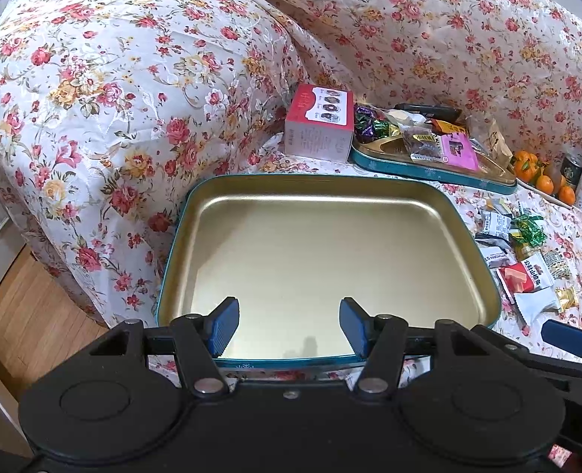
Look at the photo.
(1) The spot at 413,257 further away than the spot at 305,185?
Solution: No
(2) depth of the spot at 342,157
[millimetres] Digits only.
Solution: 401
(3) Depth reading at the spot at 92,215, in millimetres? Digits only.
Solution: 178
(4) Hey, which is nearer the camera, the spot at 99,168 or the spot at 414,156?
Solution: spot at 99,168
(5) what is distance of the spot at 259,337 to the camera
[millimetres] Digits only.
Solution: 226
(6) What's the length of the vector from the spot at 413,257 to the spot at 92,215, in millimetres? Digits only.
Solution: 313
